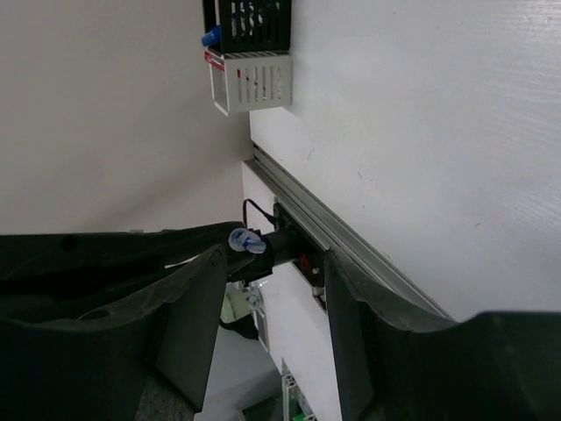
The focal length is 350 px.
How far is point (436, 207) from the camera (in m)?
0.328
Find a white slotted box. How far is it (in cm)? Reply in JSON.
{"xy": [248, 81], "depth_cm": 50.1}
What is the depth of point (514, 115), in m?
0.242
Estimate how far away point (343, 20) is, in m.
0.387
